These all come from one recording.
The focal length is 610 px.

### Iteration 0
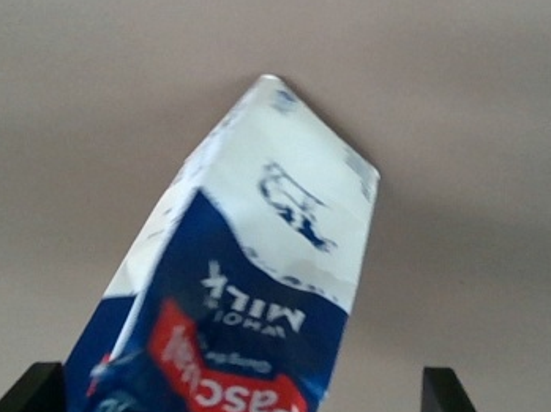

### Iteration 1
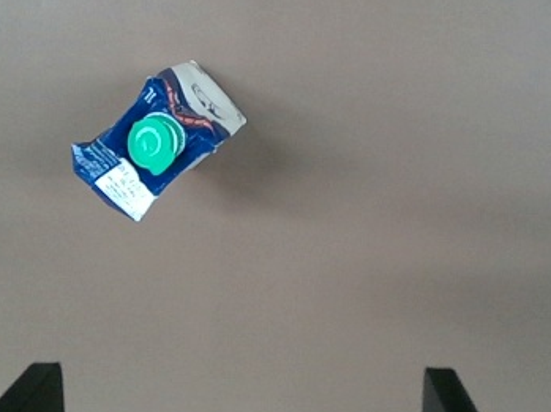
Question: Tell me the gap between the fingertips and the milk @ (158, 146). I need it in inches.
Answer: 9.1 inches

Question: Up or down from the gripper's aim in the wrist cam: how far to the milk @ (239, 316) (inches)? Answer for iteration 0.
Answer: up: 0.7 inches

